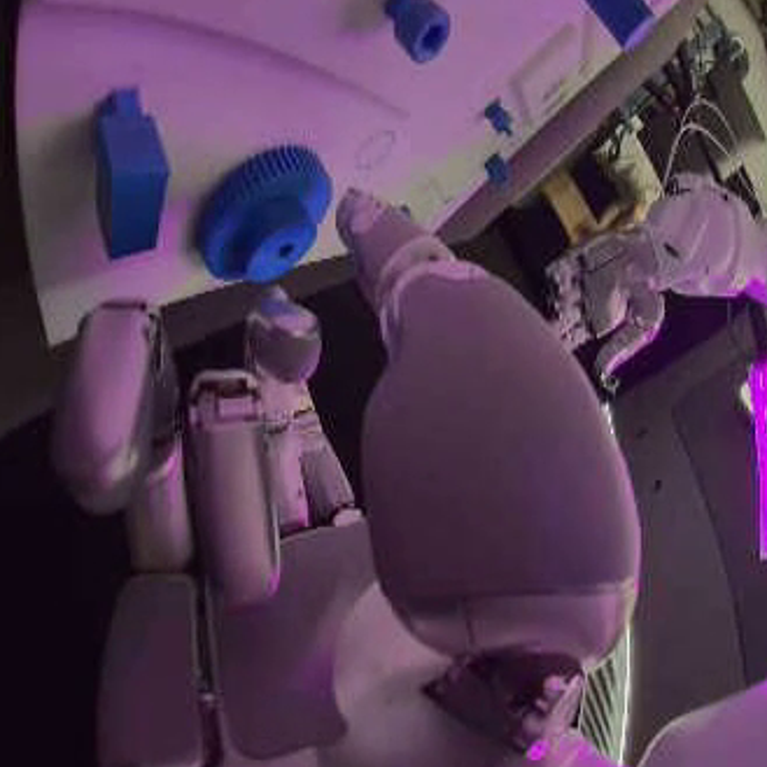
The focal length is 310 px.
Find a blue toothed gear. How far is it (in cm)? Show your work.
Location: (266, 213)
Edges: (210, 271), (319, 162)
Apparent size = sqrt((319 - 210)^2 + (271 - 162)^2) = 154 px
Actual size ≈ 5.6 cm
Distance = focal length * actual size / apparent size = 310 * 5.6 / 154 = 11.3 cm
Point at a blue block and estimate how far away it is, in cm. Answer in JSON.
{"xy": [134, 171], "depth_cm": 5.0}
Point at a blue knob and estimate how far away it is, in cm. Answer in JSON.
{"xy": [420, 26], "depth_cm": 6.2}
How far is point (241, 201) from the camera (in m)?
0.101
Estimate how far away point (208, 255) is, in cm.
11.0
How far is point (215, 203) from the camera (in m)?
0.102
